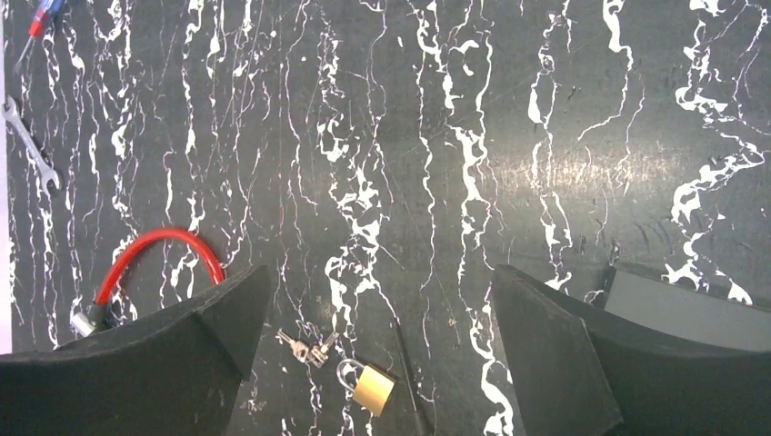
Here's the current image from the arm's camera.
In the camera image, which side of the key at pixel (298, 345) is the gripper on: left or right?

right

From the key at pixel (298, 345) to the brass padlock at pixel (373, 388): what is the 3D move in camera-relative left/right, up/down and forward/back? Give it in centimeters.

right 7.6 centimeters, down 2.7 centimeters, back 3.8 centimeters

